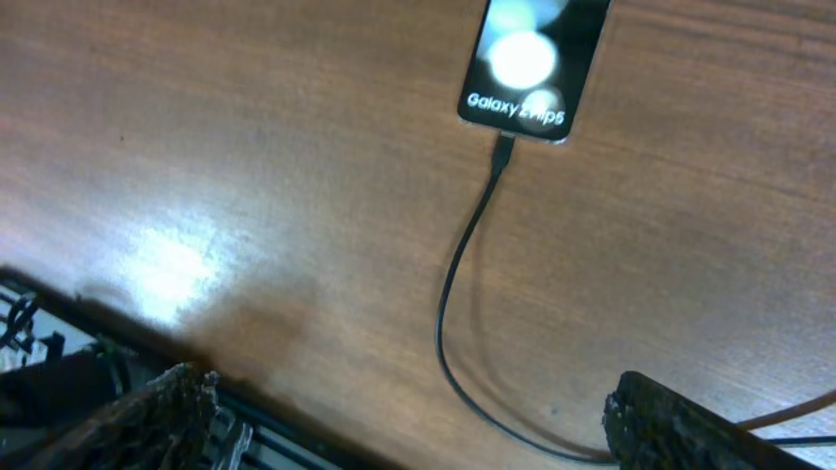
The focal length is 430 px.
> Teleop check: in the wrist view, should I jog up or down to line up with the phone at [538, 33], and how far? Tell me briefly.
Approximately 7.6 centimetres up.
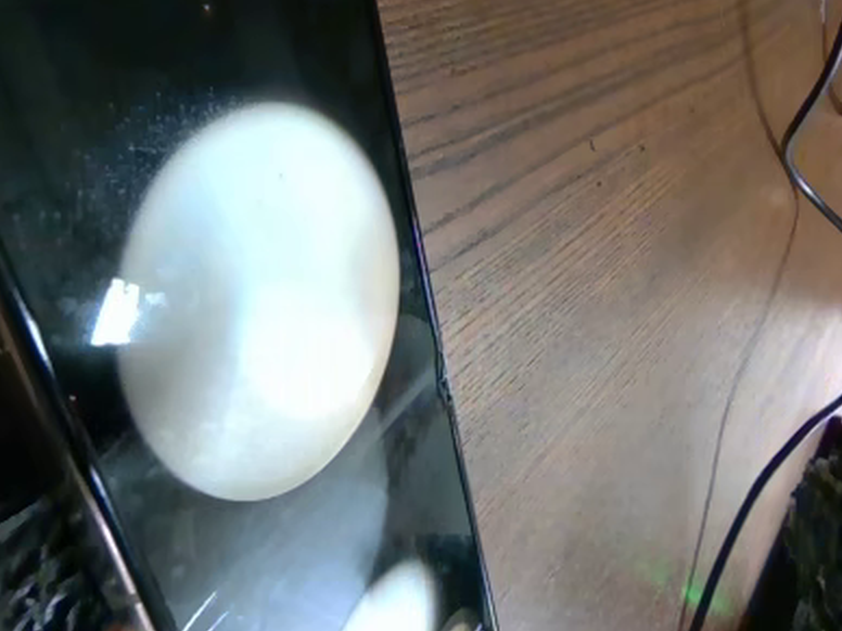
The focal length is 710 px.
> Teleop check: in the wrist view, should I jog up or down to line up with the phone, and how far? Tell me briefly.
Approximately 5.2 centimetres up.
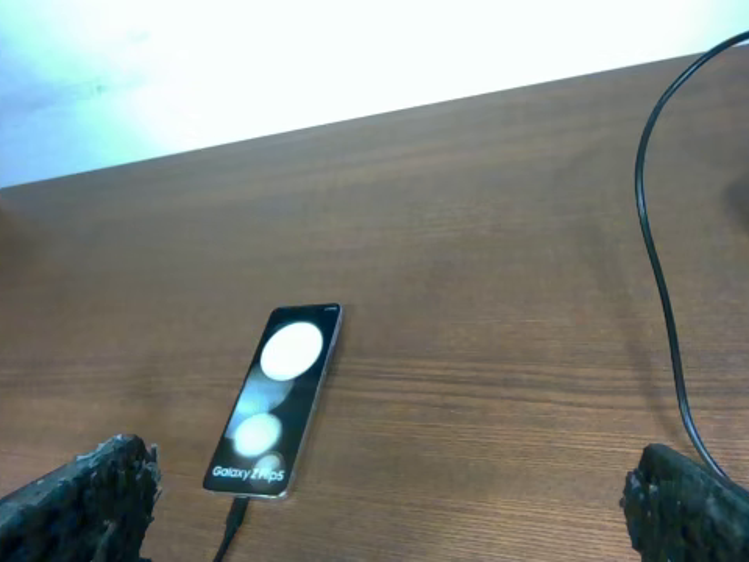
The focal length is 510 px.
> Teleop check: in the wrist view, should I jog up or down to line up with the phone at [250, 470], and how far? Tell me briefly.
Approximately 19.8 centimetres down.
